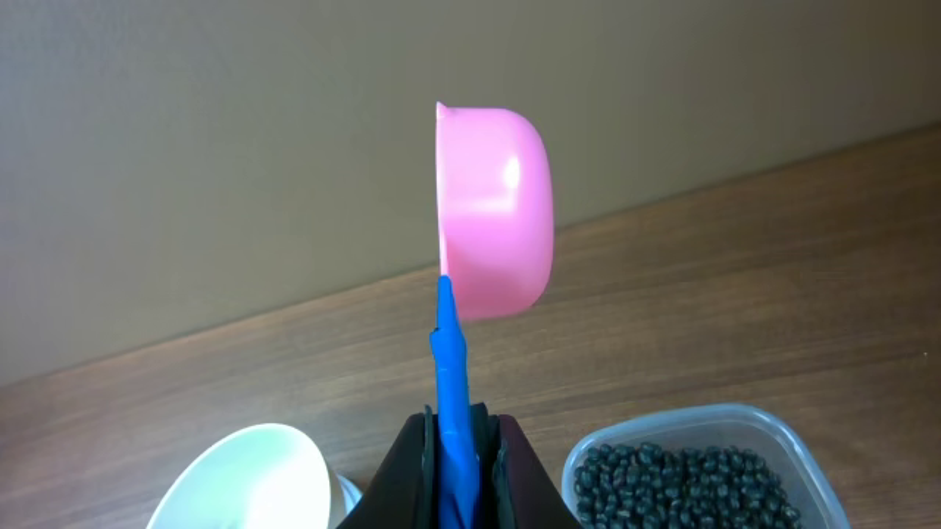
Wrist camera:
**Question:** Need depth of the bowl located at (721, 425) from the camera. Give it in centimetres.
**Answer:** 33.7cm

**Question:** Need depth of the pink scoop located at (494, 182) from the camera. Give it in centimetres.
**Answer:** 12.8cm

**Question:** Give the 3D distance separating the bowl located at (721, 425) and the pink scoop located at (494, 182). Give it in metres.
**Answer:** 0.304m

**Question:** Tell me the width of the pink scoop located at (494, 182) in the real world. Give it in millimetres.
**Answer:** 32mm

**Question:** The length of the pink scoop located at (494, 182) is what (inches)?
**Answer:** 2.4in

